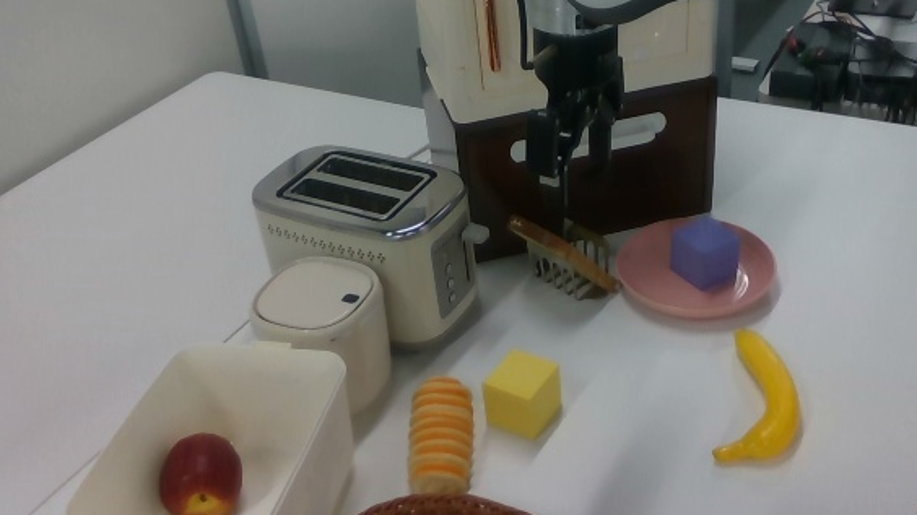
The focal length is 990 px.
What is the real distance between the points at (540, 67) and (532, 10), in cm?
5.6
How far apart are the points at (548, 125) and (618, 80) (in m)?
0.132
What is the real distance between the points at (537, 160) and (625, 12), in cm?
21.7
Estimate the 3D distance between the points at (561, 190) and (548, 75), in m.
0.110
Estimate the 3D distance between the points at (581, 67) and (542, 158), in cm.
9.2
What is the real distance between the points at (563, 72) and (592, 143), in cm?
14.4
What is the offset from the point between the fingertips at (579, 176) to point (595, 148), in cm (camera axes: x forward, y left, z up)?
2.9, -1.9, 2.8
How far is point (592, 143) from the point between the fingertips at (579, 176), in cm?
4.5
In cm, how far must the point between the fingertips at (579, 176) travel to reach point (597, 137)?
4.8
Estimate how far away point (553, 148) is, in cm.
86.0
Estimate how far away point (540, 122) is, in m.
0.854
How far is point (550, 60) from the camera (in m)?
0.854
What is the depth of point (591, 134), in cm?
97.6
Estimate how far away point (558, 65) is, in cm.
85.2
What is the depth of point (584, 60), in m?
0.845
